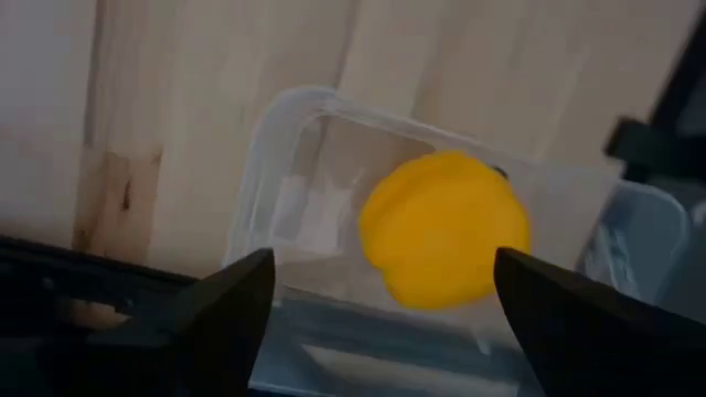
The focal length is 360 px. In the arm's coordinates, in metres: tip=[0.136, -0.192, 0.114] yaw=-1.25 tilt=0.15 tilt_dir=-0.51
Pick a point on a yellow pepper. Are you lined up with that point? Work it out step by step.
Yellow pepper: at (442, 225)
Where the gripper would land: (350, 185)
Offset right in the image ≈ 0.038 m
Offset up in the image ≈ -0.007 m
Image right, in the arm's axes = (cos(yaw), sin(yaw)) = (cos(-1.25), sin(-1.25)) = (0.315, -0.949)
Image up, in the arm's axes = (-sin(yaw), cos(yaw)) = (0.949, 0.315)
Move = offset right · image right + offset up · image up = 0.038 · (0.315, -0.949) + (-0.007) · (0.949, 0.315) = (0.005, -0.038) m
New position = tip + move = (0.136, -0.192) + (0.005, -0.038) = (0.141, -0.230) m
Length of the move = √(0.005² + (-0.038)²) = 0.038 m
Lined up (within 0.02 m)? 0.038 ≥ 0.02, so no
